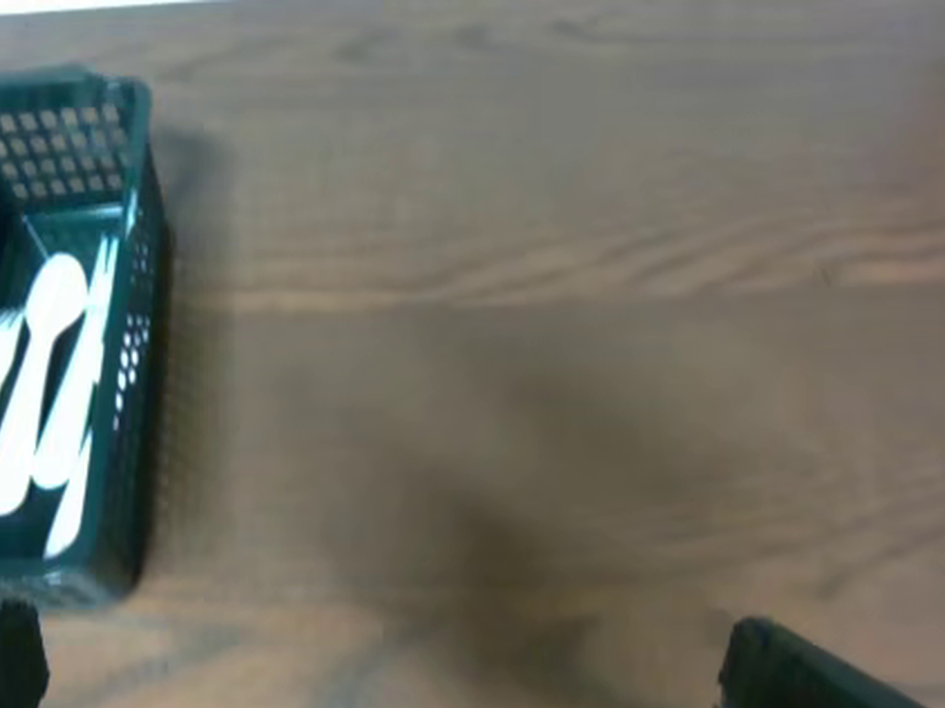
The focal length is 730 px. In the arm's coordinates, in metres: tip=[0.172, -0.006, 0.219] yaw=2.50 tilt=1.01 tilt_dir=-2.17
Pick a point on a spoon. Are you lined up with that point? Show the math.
Spoon: at (57, 292)
Where the gripper would land if it went straight down: below the picture
Error right in the picture: about -0.203 m
Error up in the picture: about 0.259 m
Picture right, in the arm's axes = (cos(yaw), sin(yaw)) = (cos(2.50), sin(2.50)) = (-0.801, 0.598)
Picture up, in the arm's axes = (-sin(yaw), cos(yaw)) = (-0.598, -0.801)
Move = error right * picture right + error up * picture up = -0.203 * (-0.801, 0.598) + 0.259 * (-0.598, -0.801) = (0.008, -0.329) m
New position = tip + move = (0.172, -0.006) + (0.008, -0.329) = (0.180, -0.335) m
Distance to move = sqrt(0.008^2 + (-0.329)^2) = 0.329 m
Lined up (within 0.02 m)? 0.329 >= 0.02, so no
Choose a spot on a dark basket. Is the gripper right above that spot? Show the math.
Dark basket: at (32, 182)
Where the gripper would land if it went straight down: below the picture
Error right in the picture: about -0.231 m
Error up in the picture: about 0.336 m
Picture right, in the arm's axes = (cos(yaw), sin(yaw)) = (cos(2.50), sin(2.50)) = (-0.801, 0.598)
Picture up, in the arm's axes = (-sin(yaw), cos(yaw)) = (-0.598, -0.801)
Move = error right * picture right + error up * picture up = -0.231 * (-0.801, 0.598) + 0.336 * (-0.598, -0.801) = (-0.016, -0.407) m
New position = tip + move = (0.172, -0.006) + (-0.016, -0.407) = (0.156, -0.413) m
Distance to move = sqrt((-0.016)^2 + (-0.407)^2) = 0.407 m
Lined up (within 0.02 m)? 0.407 >= 0.02, so no
